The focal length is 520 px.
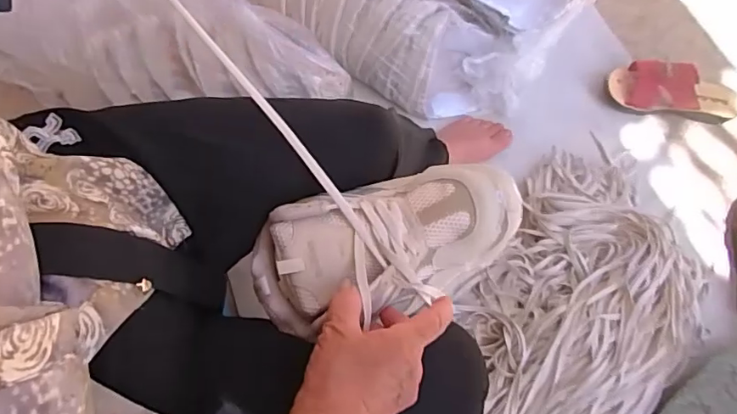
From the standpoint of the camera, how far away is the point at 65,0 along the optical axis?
0.740 meters

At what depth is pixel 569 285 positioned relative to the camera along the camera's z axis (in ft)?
2.656

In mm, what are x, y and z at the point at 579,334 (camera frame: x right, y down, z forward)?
(281, 171, 758)

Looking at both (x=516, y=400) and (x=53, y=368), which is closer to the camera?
(x=53, y=368)

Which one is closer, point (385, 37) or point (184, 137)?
point (184, 137)

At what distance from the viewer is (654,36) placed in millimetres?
1042

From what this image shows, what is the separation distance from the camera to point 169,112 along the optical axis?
0.418 m

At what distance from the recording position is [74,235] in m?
0.276

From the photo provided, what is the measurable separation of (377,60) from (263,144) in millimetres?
460

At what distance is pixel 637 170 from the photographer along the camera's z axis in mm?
948

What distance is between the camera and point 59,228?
272 mm

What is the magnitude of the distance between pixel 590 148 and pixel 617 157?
49mm

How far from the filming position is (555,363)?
0.754 m

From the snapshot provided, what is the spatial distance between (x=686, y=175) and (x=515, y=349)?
46.8cm

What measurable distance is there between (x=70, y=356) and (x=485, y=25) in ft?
2.555

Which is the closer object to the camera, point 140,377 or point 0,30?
point 140,377

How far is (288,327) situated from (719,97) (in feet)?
3.053

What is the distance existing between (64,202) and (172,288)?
0.089 metres

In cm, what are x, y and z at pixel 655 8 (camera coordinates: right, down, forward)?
(55.3, -39.1, 106.5)

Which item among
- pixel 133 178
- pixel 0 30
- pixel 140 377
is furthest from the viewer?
pixel 0 30

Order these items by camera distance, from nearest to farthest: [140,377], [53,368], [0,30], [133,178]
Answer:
1. [53,368]
2. [140,377]
3. [133,178]
4. [0,30]

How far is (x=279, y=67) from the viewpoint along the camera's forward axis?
2.336ft

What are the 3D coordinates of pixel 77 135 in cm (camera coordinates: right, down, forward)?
(-22.2, -5.4, 36.7)
